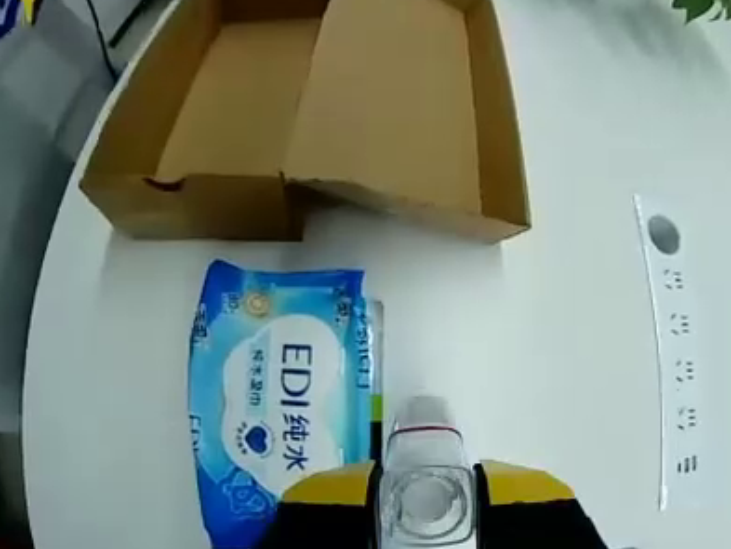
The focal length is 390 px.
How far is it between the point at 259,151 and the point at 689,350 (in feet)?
1.347

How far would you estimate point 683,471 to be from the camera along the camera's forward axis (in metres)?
0.213

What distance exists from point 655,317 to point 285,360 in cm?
29.0

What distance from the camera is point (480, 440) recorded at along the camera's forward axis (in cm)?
23.7

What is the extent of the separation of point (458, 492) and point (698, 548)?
329mm

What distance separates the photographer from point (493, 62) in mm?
303

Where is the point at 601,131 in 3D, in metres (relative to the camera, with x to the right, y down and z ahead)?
(0.232, -0.150, 0.325)

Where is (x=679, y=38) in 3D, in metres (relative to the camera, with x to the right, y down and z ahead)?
(0.508, -0.423, 0.413)

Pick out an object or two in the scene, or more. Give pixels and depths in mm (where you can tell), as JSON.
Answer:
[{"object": "shoe box", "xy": [305, 97], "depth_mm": 226}, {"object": "white table", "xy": [575, 134], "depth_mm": 322}, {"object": "blue wipes pack", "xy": [278, 399], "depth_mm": 218}, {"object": "small clear bottle", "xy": [426, 486]}]

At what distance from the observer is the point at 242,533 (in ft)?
0.623

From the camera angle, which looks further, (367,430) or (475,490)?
(367,430)

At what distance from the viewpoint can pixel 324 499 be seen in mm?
83

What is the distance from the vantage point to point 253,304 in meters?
0.236

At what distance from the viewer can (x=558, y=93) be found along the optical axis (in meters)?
0.341

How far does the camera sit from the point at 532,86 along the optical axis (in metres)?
0.344

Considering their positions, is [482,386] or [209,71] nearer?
[482,386]

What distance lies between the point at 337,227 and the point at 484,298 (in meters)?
0.120
